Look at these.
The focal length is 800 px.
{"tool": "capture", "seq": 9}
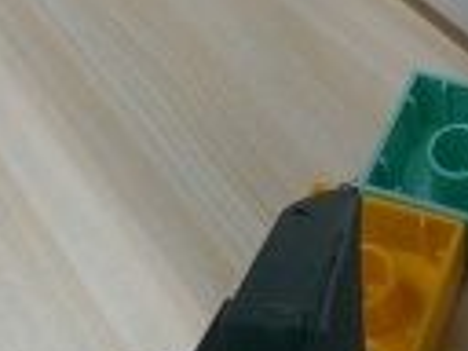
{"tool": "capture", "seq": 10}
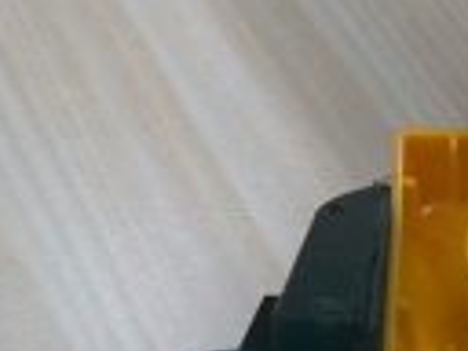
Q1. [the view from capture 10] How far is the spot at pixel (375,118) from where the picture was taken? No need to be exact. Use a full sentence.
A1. Measured from the camera, the spot at pixel (375,118) is 13cm away.

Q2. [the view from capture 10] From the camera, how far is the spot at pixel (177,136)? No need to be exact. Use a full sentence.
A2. The camera is separated from the spot at pixel (177,136) by 14cm.

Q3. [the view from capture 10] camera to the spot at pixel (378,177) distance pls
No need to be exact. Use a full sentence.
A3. Along the camera's viewing axis, the spot at pixel (378,177) is 13cm out.

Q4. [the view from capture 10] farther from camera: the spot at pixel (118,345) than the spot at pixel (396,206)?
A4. Yep

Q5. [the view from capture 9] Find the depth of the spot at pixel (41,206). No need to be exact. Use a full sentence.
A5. Seen from the camera, the spot at pixel (41,206) lies at a depth of 20cm.

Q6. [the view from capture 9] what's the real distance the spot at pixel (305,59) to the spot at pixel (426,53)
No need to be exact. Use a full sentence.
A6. The segment joining the spot at pixel (305,59) and the spot at pixel (426,53) has a length of 3cm.

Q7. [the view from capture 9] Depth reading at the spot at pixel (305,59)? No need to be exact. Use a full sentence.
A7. The range from the camera to the spot at pixel (305,59) is 21cm.

